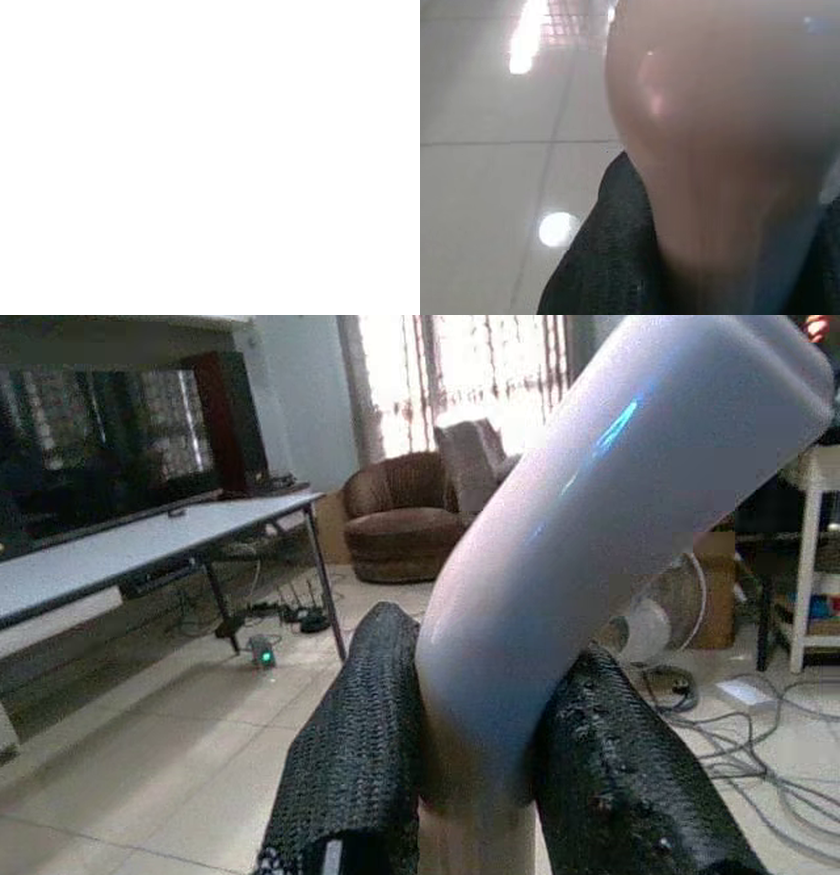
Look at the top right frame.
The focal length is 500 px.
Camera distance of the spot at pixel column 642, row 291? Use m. 0.062
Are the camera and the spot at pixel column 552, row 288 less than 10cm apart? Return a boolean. True
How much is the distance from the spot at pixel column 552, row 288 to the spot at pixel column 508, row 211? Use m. 0.903
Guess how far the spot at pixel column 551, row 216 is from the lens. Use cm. 92.7
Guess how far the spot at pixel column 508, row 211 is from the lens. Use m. 0.943
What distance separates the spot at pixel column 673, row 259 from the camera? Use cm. 6.2
